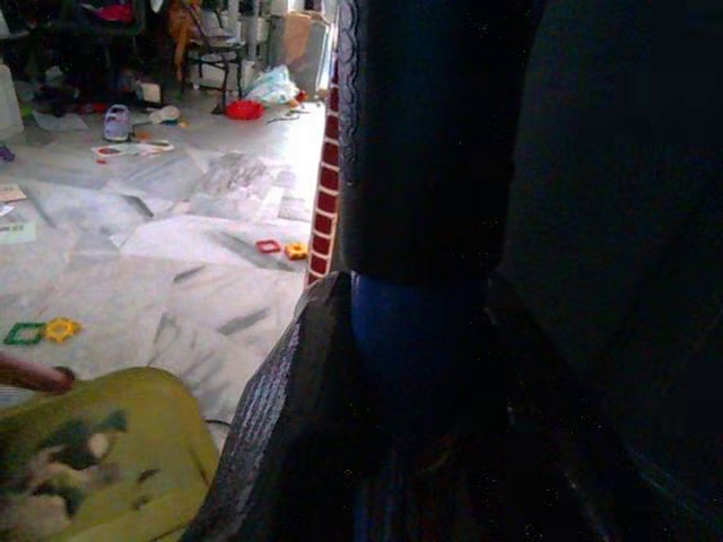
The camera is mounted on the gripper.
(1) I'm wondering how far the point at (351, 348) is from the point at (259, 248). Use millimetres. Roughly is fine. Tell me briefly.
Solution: Best guess: 1507 millimeters.
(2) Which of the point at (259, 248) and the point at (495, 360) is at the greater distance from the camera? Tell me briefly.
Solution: The point at (259, 248).
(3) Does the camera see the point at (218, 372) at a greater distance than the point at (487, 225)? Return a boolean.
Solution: True
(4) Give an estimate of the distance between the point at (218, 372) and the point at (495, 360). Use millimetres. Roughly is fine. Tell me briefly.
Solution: approx 1085 millimeters
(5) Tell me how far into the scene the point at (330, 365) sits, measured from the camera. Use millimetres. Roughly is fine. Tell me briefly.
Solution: It's 63 millimeters away.
